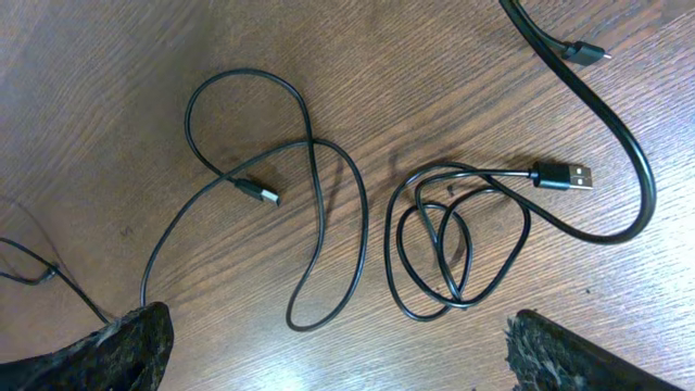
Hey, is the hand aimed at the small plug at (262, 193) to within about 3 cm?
no
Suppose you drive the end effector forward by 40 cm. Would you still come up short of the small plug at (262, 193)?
no
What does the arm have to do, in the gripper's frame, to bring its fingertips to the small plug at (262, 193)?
5.9 cm left / 3.2 cm down / 15.6 cm forward
